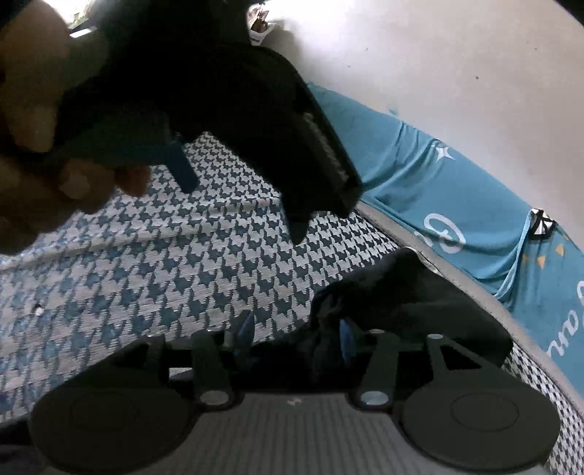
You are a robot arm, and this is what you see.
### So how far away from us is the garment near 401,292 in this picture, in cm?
22.4 cm.

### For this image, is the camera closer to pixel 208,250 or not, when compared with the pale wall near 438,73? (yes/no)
Yes.

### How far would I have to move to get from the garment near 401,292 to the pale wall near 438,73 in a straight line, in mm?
495 mm.

